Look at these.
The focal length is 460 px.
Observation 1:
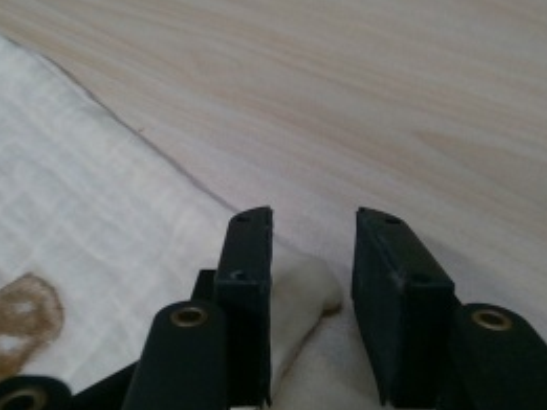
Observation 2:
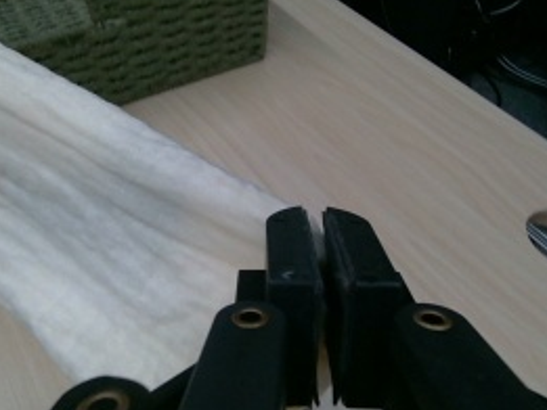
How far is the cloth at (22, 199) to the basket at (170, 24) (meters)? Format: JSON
{"result_m": 0.253}
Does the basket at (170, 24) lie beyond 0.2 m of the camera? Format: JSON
{"result": true}
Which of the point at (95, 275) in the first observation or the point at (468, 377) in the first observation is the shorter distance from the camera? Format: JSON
{"result": "point at (468, 377) in the first observation"}
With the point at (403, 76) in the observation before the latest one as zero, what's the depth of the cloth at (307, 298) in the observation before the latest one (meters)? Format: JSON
{"result_m": -0.035}
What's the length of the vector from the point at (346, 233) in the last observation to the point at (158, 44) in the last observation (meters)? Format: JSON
{"result_m": 0.320}
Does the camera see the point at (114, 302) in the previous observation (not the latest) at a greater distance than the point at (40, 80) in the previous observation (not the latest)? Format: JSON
{"result": false}
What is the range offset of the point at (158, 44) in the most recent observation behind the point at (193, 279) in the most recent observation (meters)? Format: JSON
{"result_m": 0.230}
